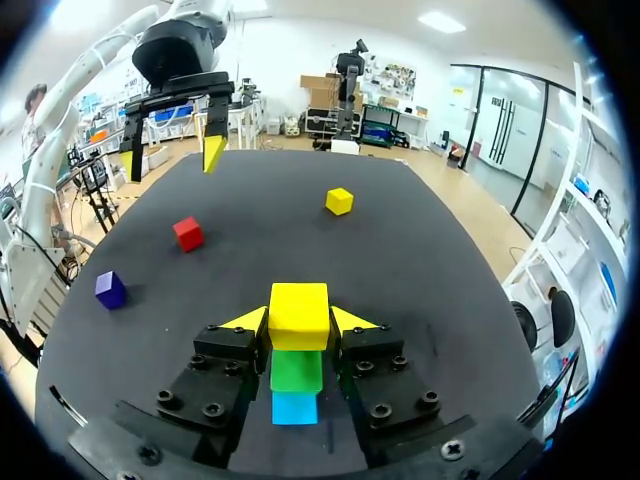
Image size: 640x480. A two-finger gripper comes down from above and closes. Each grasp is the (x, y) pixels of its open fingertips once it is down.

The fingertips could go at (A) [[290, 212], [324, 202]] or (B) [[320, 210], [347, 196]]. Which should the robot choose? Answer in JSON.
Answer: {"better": "B", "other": "finger_hits_object"}

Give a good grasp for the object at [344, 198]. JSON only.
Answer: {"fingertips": [[324, 199], [351, 212]]}

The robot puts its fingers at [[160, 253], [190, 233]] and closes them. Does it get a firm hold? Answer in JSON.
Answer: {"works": false, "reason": "finger_hits_object"}

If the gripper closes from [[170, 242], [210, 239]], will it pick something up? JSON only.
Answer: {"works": true}

